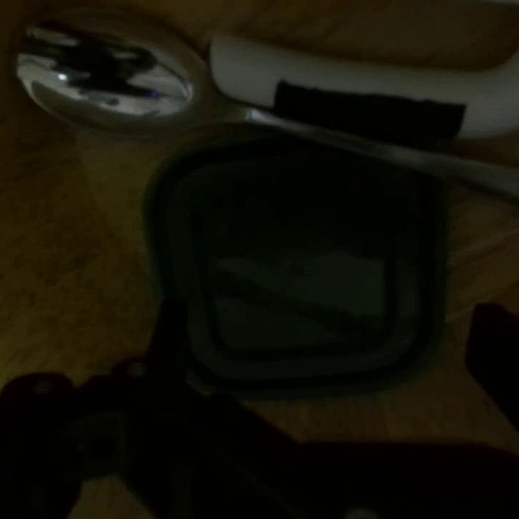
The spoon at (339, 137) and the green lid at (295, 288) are 0.051m apart.
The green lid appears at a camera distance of 0.172m.
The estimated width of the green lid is 0.092m.
